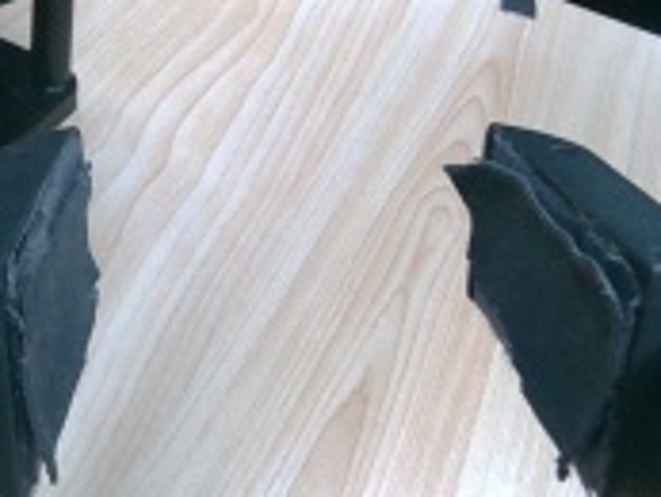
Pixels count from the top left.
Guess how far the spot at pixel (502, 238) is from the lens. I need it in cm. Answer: 10.5 cm from the camera.
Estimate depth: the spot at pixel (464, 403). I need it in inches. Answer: The depth is 11.7 in.
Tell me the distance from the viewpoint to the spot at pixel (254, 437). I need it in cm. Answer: Depth: 26.5 cm.
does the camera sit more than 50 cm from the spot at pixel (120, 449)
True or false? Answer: False.
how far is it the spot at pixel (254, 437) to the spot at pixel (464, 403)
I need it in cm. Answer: I get 7.8 cm.
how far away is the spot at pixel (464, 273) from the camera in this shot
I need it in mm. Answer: Close to 341 mm.
